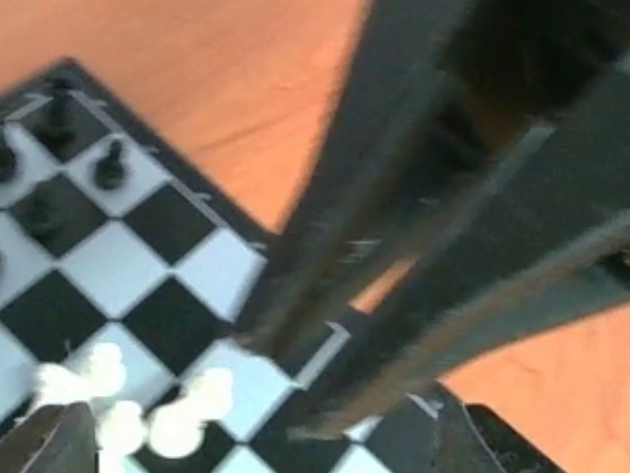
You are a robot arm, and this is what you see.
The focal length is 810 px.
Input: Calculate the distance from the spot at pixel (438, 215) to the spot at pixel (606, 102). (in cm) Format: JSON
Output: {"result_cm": 5.4}
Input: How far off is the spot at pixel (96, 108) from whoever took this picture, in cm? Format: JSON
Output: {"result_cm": 34.7}
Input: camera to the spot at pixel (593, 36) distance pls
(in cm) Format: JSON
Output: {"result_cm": 11.7}
